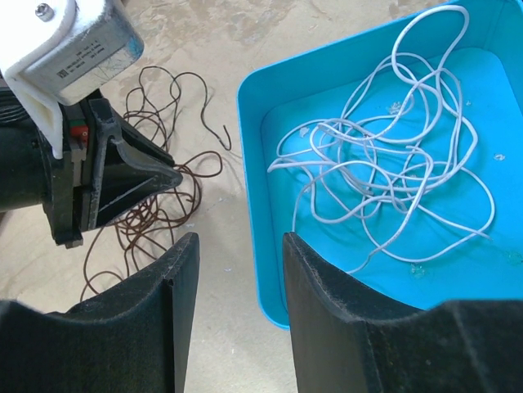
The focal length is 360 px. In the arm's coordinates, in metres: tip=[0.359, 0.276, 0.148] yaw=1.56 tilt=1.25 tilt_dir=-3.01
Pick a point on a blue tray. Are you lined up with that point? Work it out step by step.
Blue tray: at (521, 265)
Where the gripper would land if lowered vertically: (313, 274)
Gap right in the image ≈ 0.131 m
Gap up in the image ≈ -0.002 m
Image right, in the arm's axes = (cos(yaw), sin(yaw)) = (cos(1.56), sin(1.56)) = (0.011, 1.000)
Image up, in the arm's axes = (-sin(yaw), cos(yaw)) = (-1.000, 0.011)
Move = gap right × image right + gap up × image up = 0.131 × (0.011, 1.000) + (-0.002) × (-1.000, 0.011) = (0.003, 0.131) m
New position = tip + move = (0.359, 0.276) + (0.003, 0.131) = (0.362, 0.407) m
Length of the move = √(0.003² + 0.131²) = 0.131 m
Lined up (within 0.02 m)? 0.131 ≥ 0.02, so no
